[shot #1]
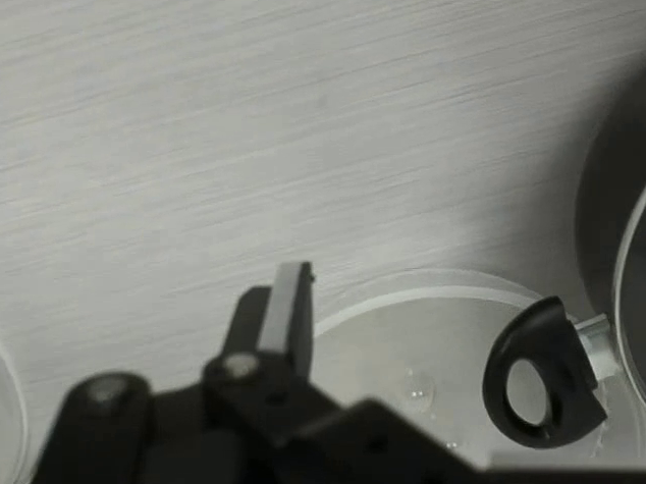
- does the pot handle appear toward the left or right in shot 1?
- Right
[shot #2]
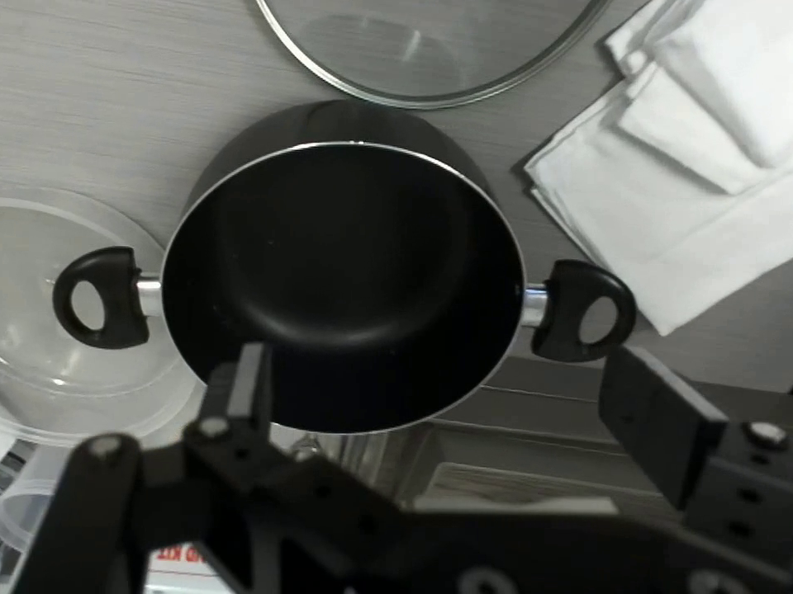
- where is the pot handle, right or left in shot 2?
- Right
